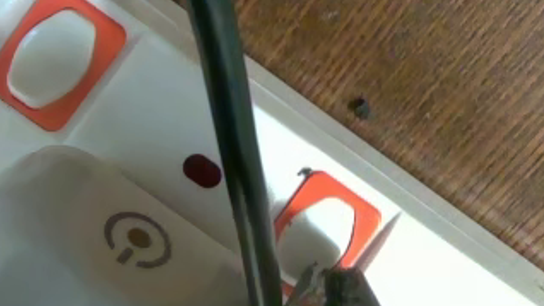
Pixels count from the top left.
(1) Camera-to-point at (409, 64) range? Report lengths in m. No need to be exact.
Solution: About 0.11 m.
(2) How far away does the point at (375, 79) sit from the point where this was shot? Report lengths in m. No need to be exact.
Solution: About 0.11 m.
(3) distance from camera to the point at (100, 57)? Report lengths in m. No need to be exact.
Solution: About 0.10 m.
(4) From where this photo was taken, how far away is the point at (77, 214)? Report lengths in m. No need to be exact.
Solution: About 0.08 m.
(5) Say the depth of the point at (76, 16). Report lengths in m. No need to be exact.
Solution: About 0.09 m.
